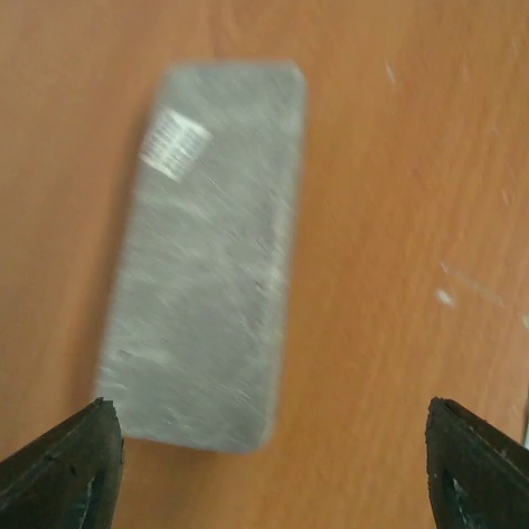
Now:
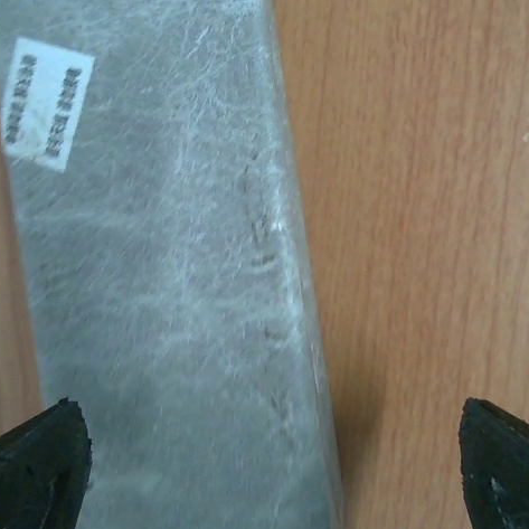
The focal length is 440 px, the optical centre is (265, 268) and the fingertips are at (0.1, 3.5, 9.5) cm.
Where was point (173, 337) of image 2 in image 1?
[205, 275]
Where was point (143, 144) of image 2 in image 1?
[220, 176]
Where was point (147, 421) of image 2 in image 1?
[173, 319]
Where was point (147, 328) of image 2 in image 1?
[191, 268]
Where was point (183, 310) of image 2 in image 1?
[215, 262]
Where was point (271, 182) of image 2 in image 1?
[279, 208]
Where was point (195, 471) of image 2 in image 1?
[192, 355]
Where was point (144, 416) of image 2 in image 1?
[173, 316]
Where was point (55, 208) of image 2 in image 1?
[162, 196]
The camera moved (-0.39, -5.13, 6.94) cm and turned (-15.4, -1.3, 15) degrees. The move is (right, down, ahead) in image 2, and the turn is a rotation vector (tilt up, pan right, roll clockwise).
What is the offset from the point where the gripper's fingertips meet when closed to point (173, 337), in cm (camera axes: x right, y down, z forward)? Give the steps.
Same point in image 1: (205, 275)
Lens distortion: small
Without the rotation = (205, 275) rotated by (15.4, 1.3, -15) degrees = (202, 171)
Parallax in y = 171 − 337 = -166 px
Pixels from centre = 171 − 268 = -97 px
Depth = (focal length × move down − pixels from centre × move ahead) ÷ parallax = (440 × (-5.13) − (-97) × 6.94) ÷ (-166) = (-2257.2 − (-673.18)) ÷ (-166) = -1584.02 ÷ (-166) = 9.5 cm
Right of the camera = (x − centre x) × depth ÷ focal length = (173 − 265) × 9.5 ÷ 440 = -2.0 cm
Down from the camera = (y − centre y) × depth ÷ focal length = (337 − 268) × 9.5 ÷ 440 = 1.5 cm
From the fingertips = (right, down, depth) − fingertips = (-2.0, 1.5, 9.5) − (0.1, 3.5, 9.5) = (-2.1, -2.0, 0.0) cm
Is that point where the fingertips would close? maybe
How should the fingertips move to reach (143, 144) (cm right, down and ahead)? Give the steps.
Same point in image 1: (220, 176)
Lens distortion: small
Without the rotation = (220, 176) rotated by (15.4, 1.3, -15) degrees = (185, 59)
Parallax in y = 59 − 144 = -85 px
Pixels from centre = 59 − 268 = -209 px
Depth = (focal length × move down − pixels from centre × move ahead) ÷ parallax = (440 × (-5.13) − (-209) × 6.94) ÷ (-85) = (-2257.2 − (-1450.46)) ÷ (-85) = -806.74 ÷ (-85) = 9.5 cm
Right of the camera = (x − centre x) × depth ÷ focal length = (143 − 265) × 9.5 ÷ 440 = -2.6 cm
Down from the camera = (y − centre y) × depth ÷ focal length = (144 − 268) × 9.5 ÷ 440 = -2.7 cm
From the fingertips = (right, down, depth) − fingertips = (-2.6, -2.7, 9.5) − (0.1, 3.5, 9.5) = (-2.7, -6.2, 0.0) cm
Is that point where the fingertips would close? no
